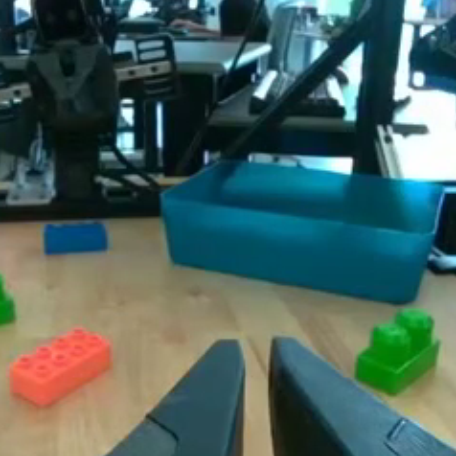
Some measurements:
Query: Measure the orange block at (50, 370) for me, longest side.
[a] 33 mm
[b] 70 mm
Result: b
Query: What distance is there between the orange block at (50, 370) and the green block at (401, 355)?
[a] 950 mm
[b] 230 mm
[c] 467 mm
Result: b
